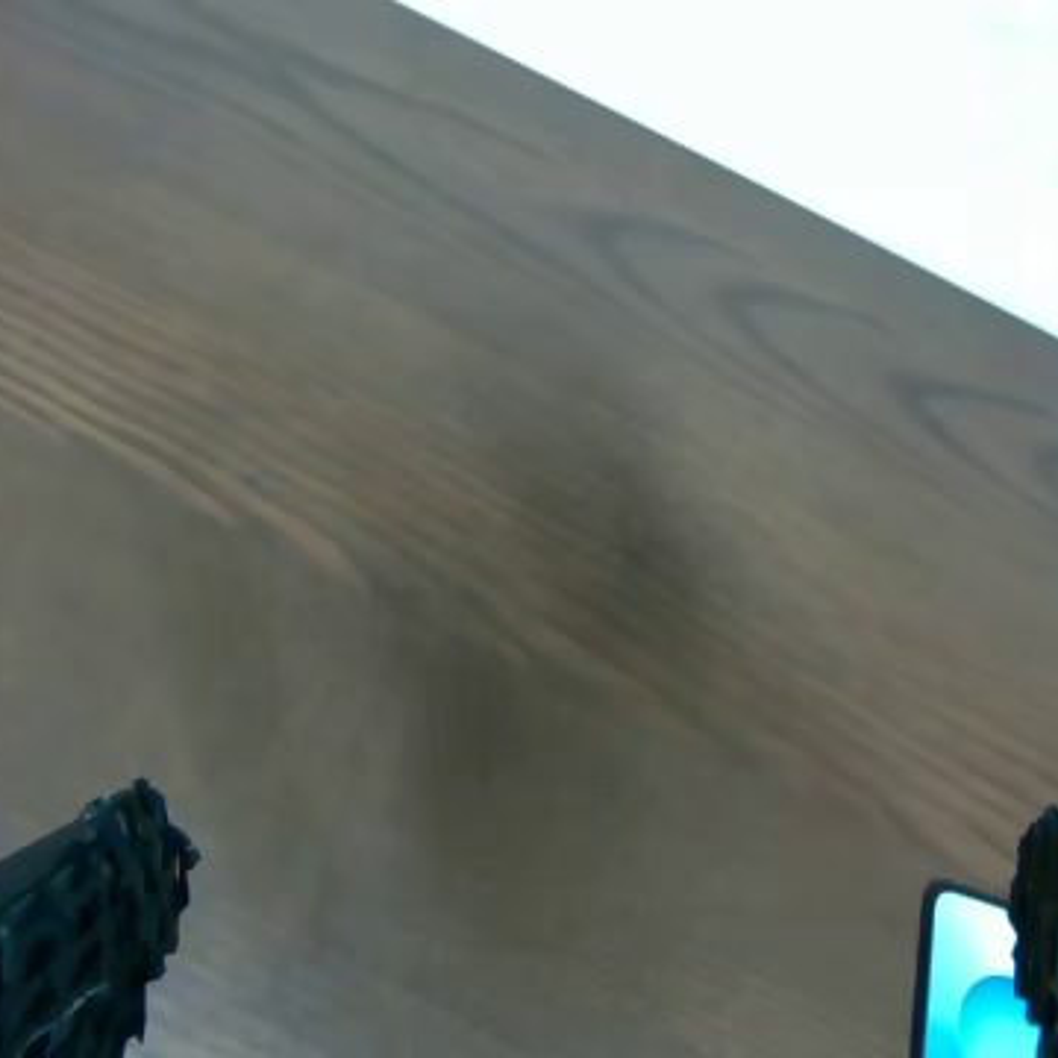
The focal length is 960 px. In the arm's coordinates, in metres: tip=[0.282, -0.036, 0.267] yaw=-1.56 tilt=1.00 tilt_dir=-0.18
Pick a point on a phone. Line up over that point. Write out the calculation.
Phone: pixel (980, 936)
Where the gripper would land: (357, 1009)
Gap right in the picture ≈ 0.252 m
Gap up in the picture ≈ 0.034 m
Picture right, in the arm's axes = (cos(yaw), sin(yaw)) = (cos(-1.56), sin(-1.56)) = (0.011, -1.000)
Picture up, in the arm's axes = (-sin(yaw), cos(yaw)) = (1.000, 0.011)
Move = gap right × picture right + gap up × picture up = 0.252 × (0.011, -1.000) + 0.034 × (1.000, 0.011) = (0.037, -0.252) m
New position = tip + move = (0.282, -0.036) + (0.037, -0.252) = (0.319, -0.288) m
Length of the move = √(0.037² + (-0.252)²) = 0.255 m
Lined up before the move (within 0.02 m)? 0.255 ≥ 0.02, so no
